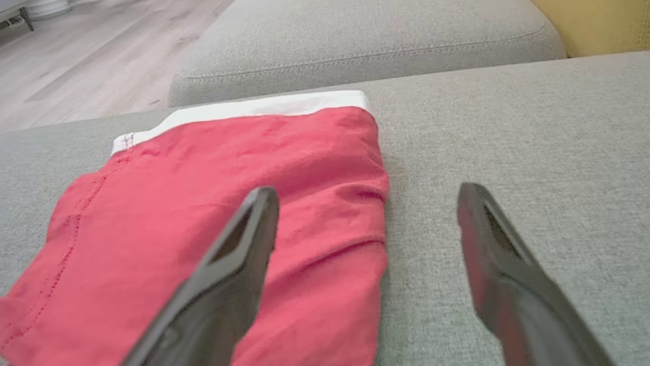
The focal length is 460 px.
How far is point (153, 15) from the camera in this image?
102.12 inches

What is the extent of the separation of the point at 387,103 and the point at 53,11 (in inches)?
132.82

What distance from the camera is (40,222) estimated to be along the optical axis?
289 mm

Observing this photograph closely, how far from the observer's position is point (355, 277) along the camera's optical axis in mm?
183

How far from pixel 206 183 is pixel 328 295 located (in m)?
0.083

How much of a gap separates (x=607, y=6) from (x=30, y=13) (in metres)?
3.379

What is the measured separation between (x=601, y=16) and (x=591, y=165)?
0.412 m

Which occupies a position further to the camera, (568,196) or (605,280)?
(568,196)

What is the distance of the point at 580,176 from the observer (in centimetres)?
23.3

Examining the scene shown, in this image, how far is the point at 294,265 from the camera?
181mm

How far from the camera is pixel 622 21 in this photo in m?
0.503

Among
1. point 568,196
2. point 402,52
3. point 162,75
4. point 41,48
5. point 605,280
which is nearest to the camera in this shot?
point 605,280

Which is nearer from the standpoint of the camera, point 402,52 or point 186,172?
point 186,172

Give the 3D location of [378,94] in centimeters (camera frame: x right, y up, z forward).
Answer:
(4.4, 7.3, 36.9)

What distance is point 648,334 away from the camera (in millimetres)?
160

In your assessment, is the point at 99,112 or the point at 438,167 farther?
the point at 99,112

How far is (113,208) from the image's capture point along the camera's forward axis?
8.87 inches

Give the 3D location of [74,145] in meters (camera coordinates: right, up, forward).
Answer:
(-0.207, 0.031, 0.390)

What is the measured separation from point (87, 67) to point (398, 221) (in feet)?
6.660

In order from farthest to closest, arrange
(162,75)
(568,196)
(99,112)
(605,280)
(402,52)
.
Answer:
(162,75), (99,112), (402,52), (568,196), (605,280)

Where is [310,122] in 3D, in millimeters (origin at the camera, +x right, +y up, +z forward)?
(-7, 32, 242)

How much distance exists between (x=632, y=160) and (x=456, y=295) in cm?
13.9

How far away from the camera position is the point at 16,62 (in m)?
2.219
